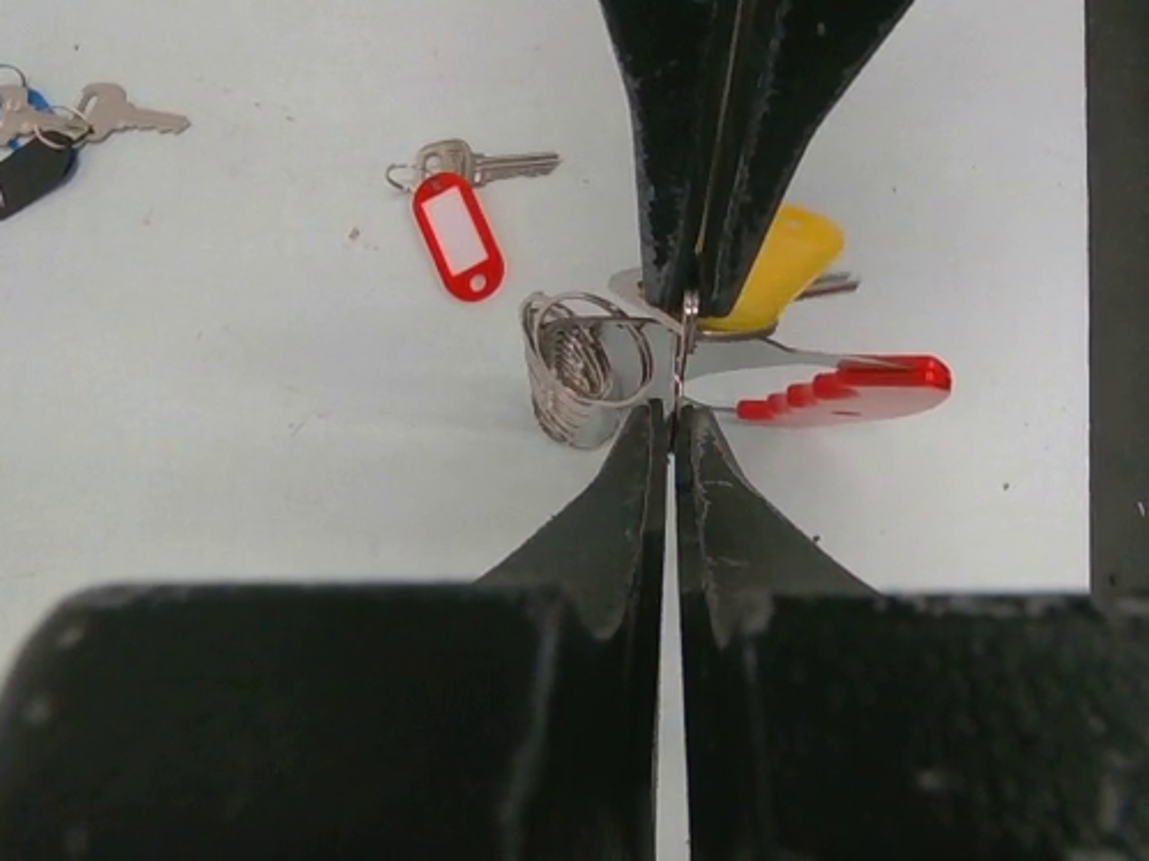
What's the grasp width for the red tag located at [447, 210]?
0.023 m.
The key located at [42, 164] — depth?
0.348 m.
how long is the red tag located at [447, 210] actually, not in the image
0.048 m.
